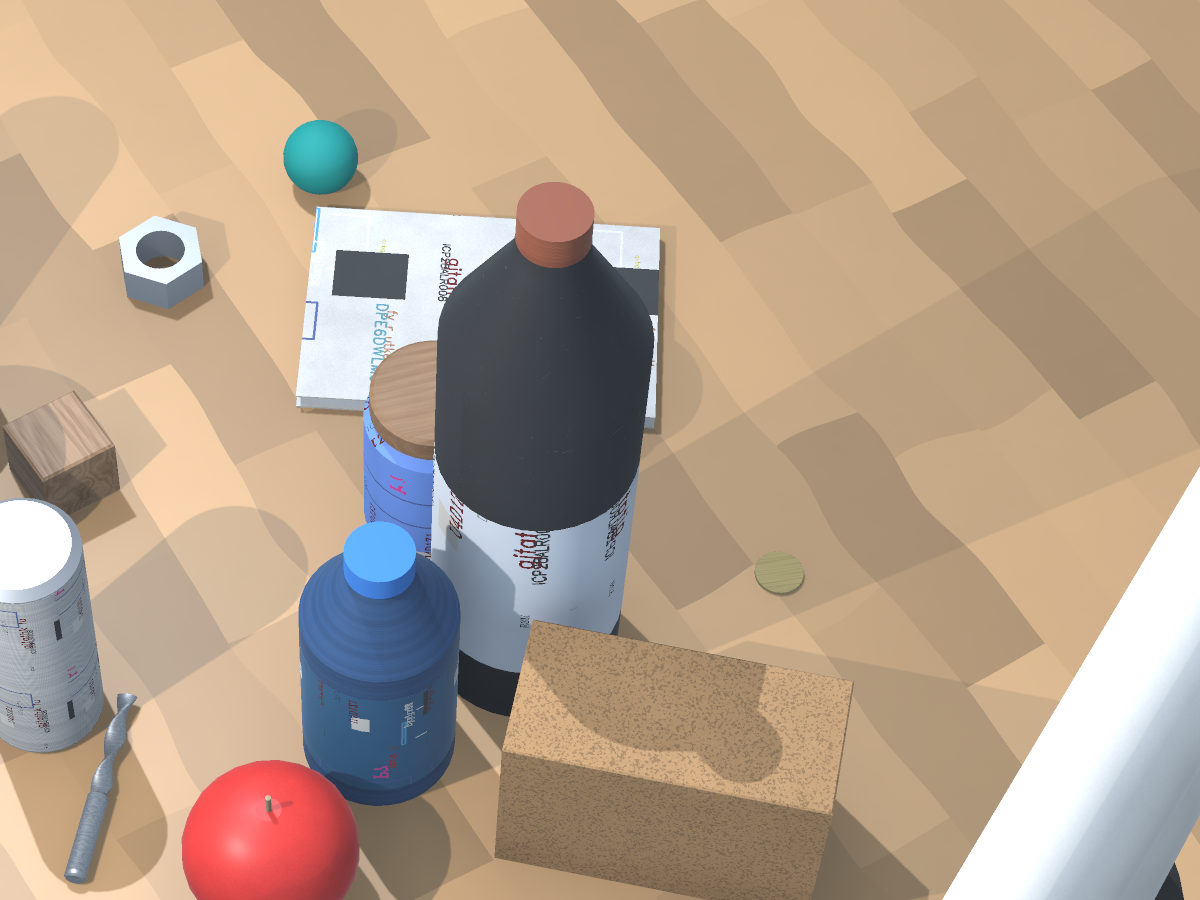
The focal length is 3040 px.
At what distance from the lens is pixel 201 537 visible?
144.0 centimetres

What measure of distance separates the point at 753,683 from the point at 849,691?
0.041m

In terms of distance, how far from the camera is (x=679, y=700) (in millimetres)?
1291

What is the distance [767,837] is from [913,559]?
21.7 centimetres

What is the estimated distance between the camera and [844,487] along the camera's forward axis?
58.24 inches

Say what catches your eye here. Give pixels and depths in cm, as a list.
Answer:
- ball (320, 157): 153.5 cm
- can (45, 630): 128.4 cm

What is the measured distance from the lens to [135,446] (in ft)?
4.815

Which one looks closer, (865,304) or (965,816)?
(965,816)

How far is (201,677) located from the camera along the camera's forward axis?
1396 mm

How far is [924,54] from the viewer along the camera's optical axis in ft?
5.404

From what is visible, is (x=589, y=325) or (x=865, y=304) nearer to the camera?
(x=589, y=325)

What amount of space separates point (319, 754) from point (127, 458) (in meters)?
0.203

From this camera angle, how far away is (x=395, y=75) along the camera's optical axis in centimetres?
161.5

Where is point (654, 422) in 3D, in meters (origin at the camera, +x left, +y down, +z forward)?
(-0.027, -0.014, 1.495)

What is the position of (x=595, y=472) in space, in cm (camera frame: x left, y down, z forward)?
(0.2, 0.9, 124.3)

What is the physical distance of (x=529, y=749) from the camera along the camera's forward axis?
4.176 feet

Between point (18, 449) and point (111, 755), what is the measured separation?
0.158 metres

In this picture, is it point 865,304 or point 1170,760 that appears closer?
point 1170,760
